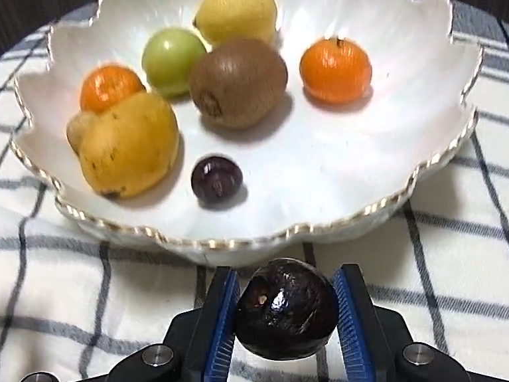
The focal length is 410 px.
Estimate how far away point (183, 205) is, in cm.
22.6
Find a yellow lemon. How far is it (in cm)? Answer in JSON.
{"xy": [238, 13], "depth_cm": 27.9}
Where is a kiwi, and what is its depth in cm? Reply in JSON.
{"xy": [238, 82], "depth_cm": 22.9}
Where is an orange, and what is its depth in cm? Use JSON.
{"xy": [111, 88], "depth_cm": 23.8}
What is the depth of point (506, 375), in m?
0.159
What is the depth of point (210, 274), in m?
0.205
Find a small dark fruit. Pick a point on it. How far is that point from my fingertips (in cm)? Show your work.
Where the fingertips would meet: pixel (289, 283), depth ~ 12.9 cm
Small dark fruit: pixel (216, 181), depth ~ 21.2 cm
Forward = object depth - fingertip depth = 21.2 - 12.9 = 8.3 cm
Right of the fingertips ~ -3.7 cm
Down from the fingertips ~ -3.1 cm
Distance = sqrt(forward**2 + right**2 + down**2) = sqrt(8.3**2 + (-3.7)**2 + (-3.1)**2) = 9.6 cm
